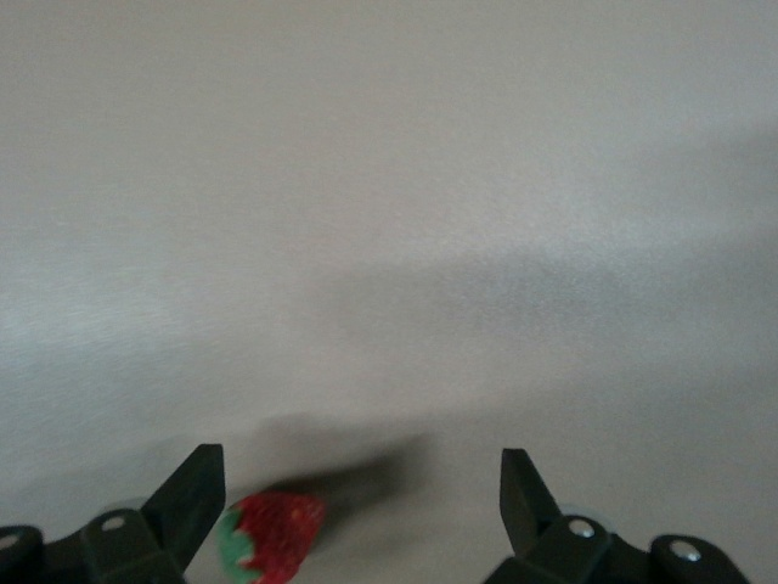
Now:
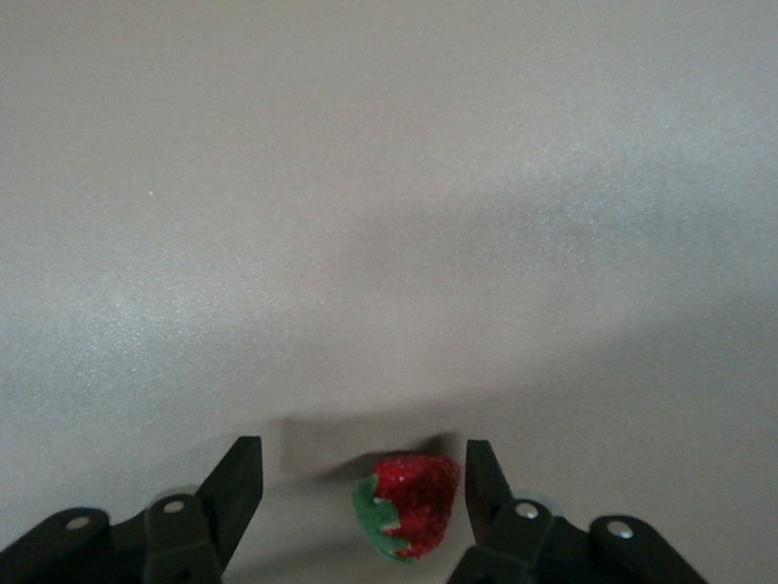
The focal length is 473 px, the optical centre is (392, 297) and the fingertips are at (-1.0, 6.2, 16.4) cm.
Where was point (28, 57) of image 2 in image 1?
out of view
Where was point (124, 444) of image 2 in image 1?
out of view
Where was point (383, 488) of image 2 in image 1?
[244, 522]
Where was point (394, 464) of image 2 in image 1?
[258, 499]
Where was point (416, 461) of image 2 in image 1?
[279, 499]
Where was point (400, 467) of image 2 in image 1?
[263, 503]
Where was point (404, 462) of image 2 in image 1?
[267, 499]
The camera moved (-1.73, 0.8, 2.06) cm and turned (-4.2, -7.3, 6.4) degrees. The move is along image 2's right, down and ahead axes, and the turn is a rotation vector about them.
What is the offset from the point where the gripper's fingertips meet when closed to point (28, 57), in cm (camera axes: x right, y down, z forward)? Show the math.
In image 1: out of view, so can't triangulate
Estimated depth ~ 15.6 cm
Right of the camera = (x - centre x) * depth / focal length = (28 - 392) * 15.6 / 473 = -12.0 cm
Down from the camera = (y - centre y) * depth / focal length = (57 - 297) * 15.6 / 473 = -7.9 cm
From the fingertips = (right, down, depth) - fingertips = (-12.0, -7.9, 15.6) - (-1.0, 6.2, 16.4) = (-11.0, -14.1, -0.8) cm
Between the fingers? no
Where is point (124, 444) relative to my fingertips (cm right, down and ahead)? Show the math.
In image 1: out of view, so can't triangulate
Estimated depth ~ 16.1 cm
Right of the camera = (x - centre x) * depth / focal length = (124 - 392) * 16.1 / 473 = -9.1 cm
Down from the camera = (y - centre y) * depth / focal length = (444 - 297) * 16.1 / 473 = 5.0 cm
From the fingertips = (right, down, depth) - fingertips = (-9.1, 5.0, 16.1) - (-1.0, 6.2, 16.4) = (-8.1, -1.2, -0.3) cm
Between the fingers? no
